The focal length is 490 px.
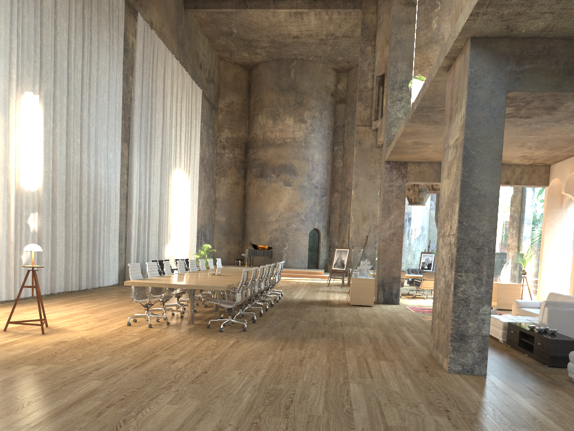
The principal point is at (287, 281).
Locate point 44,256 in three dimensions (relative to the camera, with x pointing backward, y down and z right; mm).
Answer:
(-11259, -581, -5541)

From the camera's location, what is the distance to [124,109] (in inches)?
608

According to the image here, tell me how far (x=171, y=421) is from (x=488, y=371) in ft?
13.0

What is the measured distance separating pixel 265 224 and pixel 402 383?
2255 cm

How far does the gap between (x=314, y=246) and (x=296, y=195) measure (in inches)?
121

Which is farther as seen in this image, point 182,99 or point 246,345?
point 182,99

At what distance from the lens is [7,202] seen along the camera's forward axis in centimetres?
995

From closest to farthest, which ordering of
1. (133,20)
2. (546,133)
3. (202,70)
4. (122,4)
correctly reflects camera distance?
1. (546,133)
2. (122,4)
3. (133,20)
4. (202,70)

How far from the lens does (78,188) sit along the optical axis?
12.5 m

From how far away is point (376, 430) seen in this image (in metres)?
3.83

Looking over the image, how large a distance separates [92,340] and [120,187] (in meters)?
9.71

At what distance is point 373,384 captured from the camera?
16.9 ft

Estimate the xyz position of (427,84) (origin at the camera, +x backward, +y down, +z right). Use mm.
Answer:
(-7239, -2902, 2072)

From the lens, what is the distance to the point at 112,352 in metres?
6.13

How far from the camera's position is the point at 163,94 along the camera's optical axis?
722 inches

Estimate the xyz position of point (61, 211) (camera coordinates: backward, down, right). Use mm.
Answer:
(-11862, -1692, -5433)

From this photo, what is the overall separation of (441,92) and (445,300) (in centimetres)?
343

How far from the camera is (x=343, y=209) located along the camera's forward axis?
28.2 meters

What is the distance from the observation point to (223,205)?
27.7m

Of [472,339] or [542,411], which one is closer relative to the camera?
[542,411]

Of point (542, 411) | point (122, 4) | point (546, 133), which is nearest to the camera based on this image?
point (542, 411)

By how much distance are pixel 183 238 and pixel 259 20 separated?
10.4 meters

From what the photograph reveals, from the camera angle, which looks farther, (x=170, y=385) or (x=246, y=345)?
(x=246, y=345)
